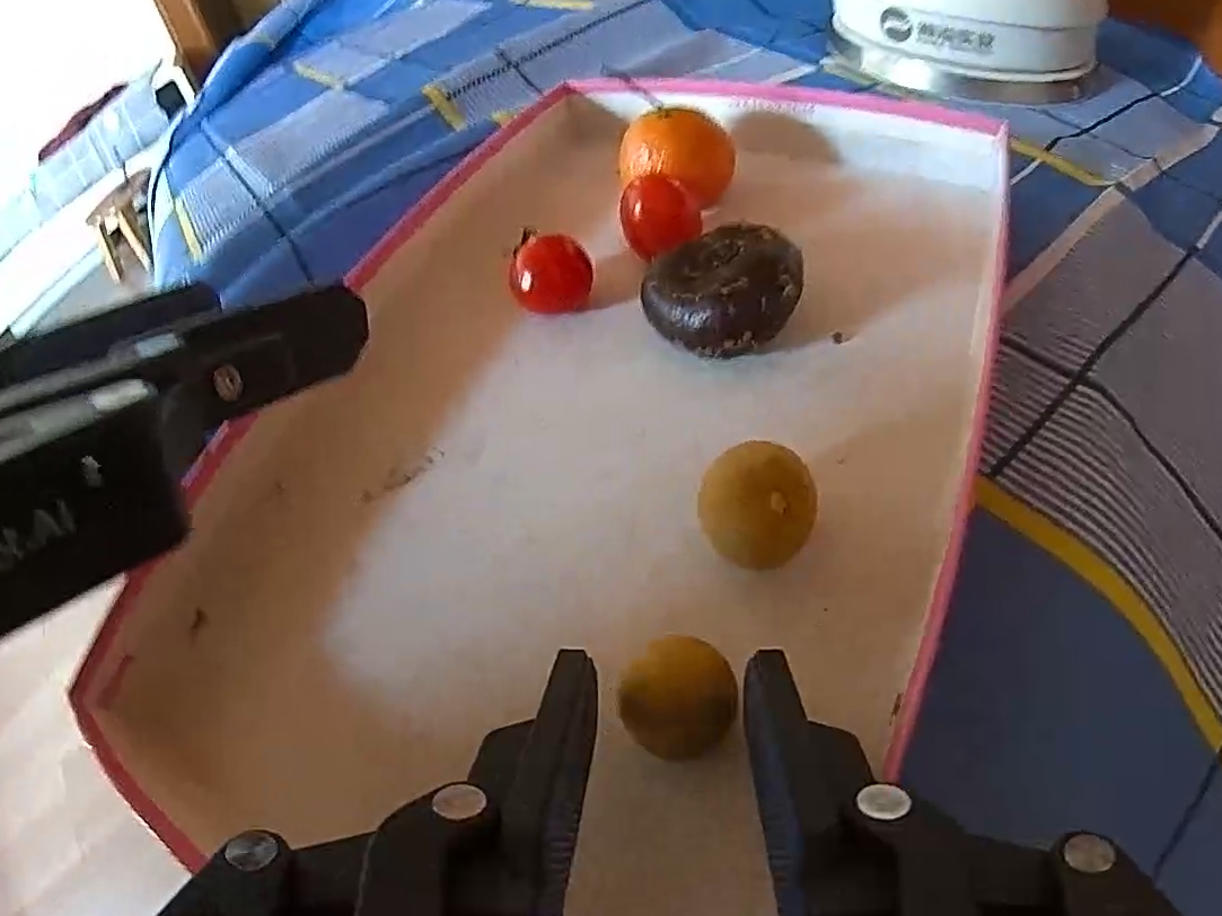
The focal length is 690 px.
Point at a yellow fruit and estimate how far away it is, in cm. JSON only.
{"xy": [680, 697], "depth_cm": 12.2}
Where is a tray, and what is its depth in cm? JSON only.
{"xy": [486, 499], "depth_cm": 17.7}
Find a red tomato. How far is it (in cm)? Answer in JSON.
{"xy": [661, 214], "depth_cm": 20.2}
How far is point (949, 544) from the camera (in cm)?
12.4
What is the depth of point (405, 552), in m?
0.172
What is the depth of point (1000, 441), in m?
0.164
